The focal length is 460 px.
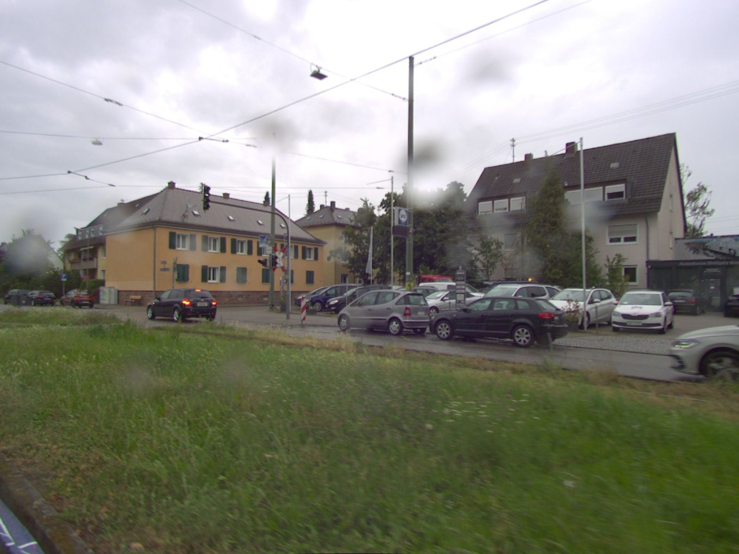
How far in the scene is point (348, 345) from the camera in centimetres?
1076

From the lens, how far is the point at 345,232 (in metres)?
56.7

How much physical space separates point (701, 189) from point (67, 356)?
2086 inches

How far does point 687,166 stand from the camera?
45175 millimetres

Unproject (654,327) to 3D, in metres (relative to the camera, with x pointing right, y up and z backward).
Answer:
(9.81, -1.70, -16.23)

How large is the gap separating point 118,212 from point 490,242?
52459mm

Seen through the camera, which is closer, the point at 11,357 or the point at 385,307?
the point at 11,357

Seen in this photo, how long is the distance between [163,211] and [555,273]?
107 feet

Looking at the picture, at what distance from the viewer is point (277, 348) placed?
10.5 meters

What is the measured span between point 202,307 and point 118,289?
2776 cm

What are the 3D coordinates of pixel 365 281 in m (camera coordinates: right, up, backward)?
(-0.60, -0.53, -58.03)

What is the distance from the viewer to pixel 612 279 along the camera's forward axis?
107 ft

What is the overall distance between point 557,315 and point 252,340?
8.31 meters

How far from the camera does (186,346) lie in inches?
376

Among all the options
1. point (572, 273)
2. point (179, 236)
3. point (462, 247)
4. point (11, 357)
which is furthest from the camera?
point (179, 236)

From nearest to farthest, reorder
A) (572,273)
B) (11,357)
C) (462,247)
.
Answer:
(11,357), (572,273), (462,247)

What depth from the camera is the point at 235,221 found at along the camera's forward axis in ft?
151

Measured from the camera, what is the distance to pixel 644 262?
33.1 meters

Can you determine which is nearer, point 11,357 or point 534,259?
point 11,357

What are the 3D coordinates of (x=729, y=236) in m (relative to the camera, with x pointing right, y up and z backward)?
(27.33, 3.03, -35.91)

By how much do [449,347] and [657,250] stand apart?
2726 centimetres

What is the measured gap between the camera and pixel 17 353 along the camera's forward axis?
808 centimetres
